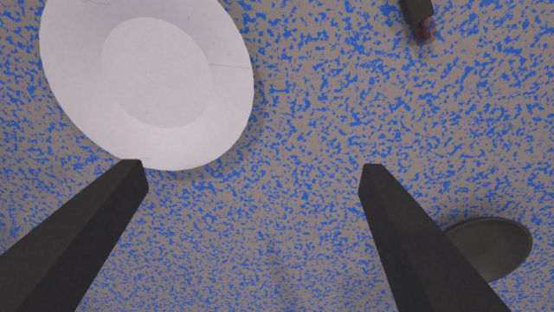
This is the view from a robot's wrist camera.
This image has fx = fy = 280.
**Question:** Tell the distance of the fingers tips to the plate located at (150, 77). (Unit: cm)
**Answer:** approx 13.6 centimetres

**Question:** The plug: still ahead of the fingertips after they advance 4.1 centimetres in the direction they face? True or false?
**Answer:** True.

**Question:** What is the depth gap between the gripper fingertips and the bowl located at (492, 244), along the approach direction only (cm)?
**Answer:** The bowl located at (492, 244): 9.7 centimetres.

**Question:** Estimate the distance between the fingertips and point (543, 269). (Unit: cm)
**Answer:** Estimated at 35.8 centimetres.

**Question:** Should the end effector go left or right so it's aligned with the bowl located at (492, 244)?
**Answer:** Right, as far as I can tell.

**Question:** How far sideways must you move the gripper to be aligned with the plug (cm)?
**Answer:** Best guess: 9.5 centimetres right.

